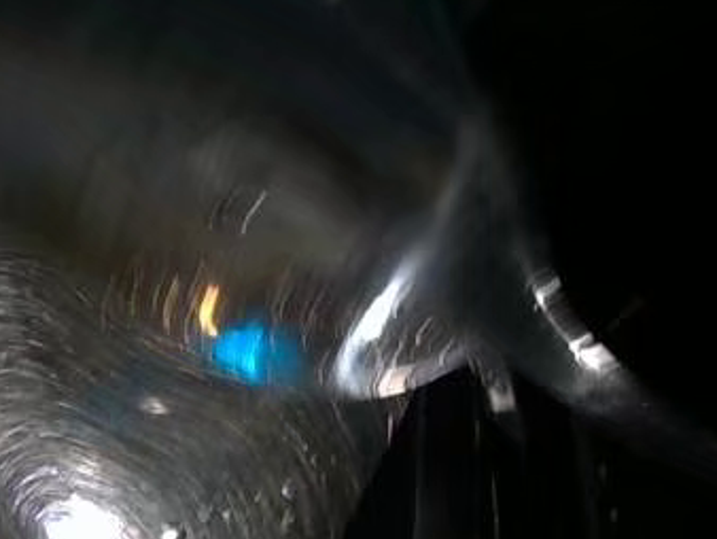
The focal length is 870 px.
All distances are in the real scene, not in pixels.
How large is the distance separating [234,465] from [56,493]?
31 mm

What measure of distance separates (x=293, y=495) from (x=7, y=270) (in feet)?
0.202

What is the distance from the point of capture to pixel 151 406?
0.145 metres

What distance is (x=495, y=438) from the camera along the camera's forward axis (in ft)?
0.277

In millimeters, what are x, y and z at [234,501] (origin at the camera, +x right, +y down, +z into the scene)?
(-19, 37, 143)

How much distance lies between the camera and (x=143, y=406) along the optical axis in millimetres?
146

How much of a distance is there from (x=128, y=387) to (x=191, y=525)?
0.080 feet

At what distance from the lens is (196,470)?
5.68 inches

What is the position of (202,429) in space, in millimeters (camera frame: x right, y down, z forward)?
(-24, 25, 143)

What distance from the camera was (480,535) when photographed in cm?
7.9

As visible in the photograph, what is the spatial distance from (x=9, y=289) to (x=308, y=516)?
64 mm

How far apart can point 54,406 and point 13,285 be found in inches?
0.85

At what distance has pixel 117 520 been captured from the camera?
0.484 ft

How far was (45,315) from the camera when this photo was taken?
0.497 ft

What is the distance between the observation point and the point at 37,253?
14.9cm

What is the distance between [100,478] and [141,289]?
0.106 feet

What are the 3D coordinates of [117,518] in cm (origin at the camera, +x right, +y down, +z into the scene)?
(-3.9, 4.0, 14.8)

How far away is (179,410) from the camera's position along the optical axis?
0.144 metres
